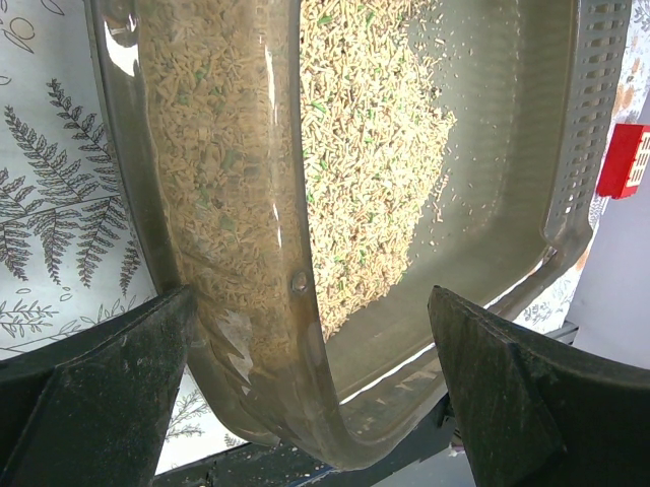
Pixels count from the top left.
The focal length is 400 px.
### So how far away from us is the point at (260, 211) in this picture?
Roughly 11.1 cm.

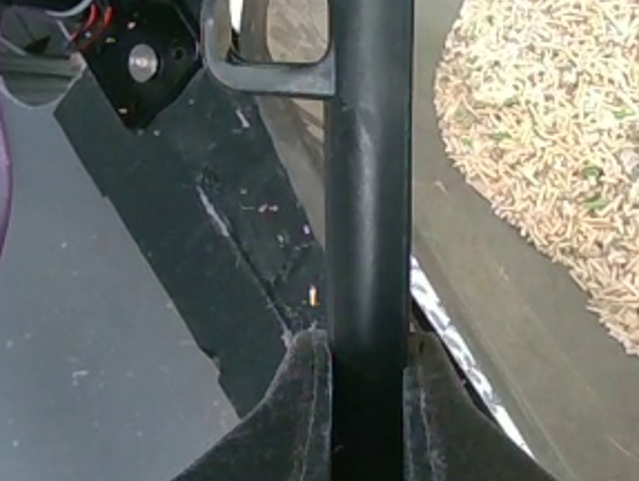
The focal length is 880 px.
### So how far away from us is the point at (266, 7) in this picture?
Roughly 42.9 cm.

